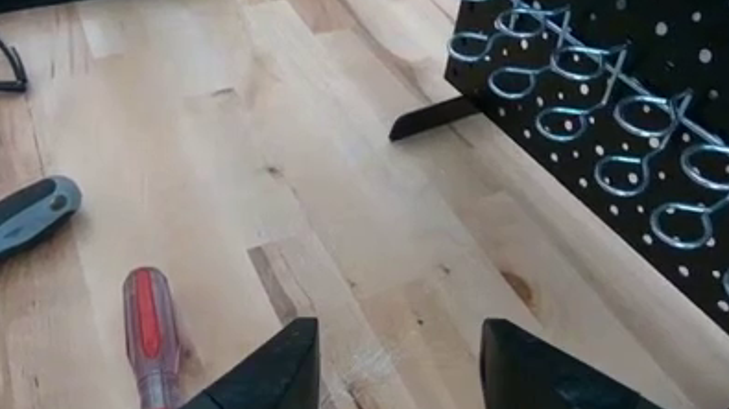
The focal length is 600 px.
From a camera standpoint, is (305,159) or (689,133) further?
(305,159)

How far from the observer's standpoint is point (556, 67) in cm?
34.7

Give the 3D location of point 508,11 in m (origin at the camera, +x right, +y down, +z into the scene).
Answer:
(0.086, -0.115, 0.364)

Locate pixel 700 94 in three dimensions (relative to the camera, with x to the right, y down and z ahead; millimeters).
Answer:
(158, -51, 286)

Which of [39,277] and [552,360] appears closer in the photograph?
[552,360]

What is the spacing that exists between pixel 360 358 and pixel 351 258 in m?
0.066

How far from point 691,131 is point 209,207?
0.269 meters

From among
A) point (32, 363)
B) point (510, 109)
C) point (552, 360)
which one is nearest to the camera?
point (552, 360)

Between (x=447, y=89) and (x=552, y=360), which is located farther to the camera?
(x=447, y=89)

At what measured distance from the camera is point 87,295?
317 millimetres

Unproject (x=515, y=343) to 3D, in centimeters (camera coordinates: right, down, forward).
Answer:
(2.3, 2.2, 9.2)

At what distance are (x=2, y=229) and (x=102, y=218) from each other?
0.181ft

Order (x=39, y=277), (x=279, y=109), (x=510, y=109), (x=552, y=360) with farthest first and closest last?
(x=279, y=109) → (x=510, y=109) → (x=39, y=277) → (x=552, y=360)

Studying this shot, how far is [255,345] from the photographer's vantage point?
1.001 ft

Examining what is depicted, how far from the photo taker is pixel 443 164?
413 millimetres

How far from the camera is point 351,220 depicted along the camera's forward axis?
37.1 centimetres

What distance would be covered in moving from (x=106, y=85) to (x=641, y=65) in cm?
36.1

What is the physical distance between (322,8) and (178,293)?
0.320 meters

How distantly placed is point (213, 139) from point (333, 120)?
0.087m

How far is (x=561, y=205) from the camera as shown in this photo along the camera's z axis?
0.396 metres

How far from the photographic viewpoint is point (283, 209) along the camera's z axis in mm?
373

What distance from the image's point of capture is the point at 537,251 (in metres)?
0.366

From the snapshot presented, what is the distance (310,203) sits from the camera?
0.378 meters
